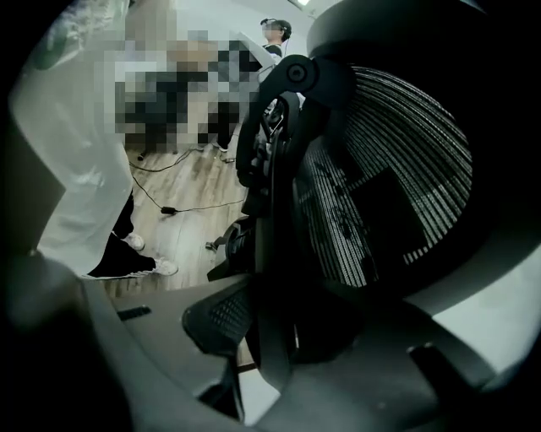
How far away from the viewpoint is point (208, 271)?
0.86 m
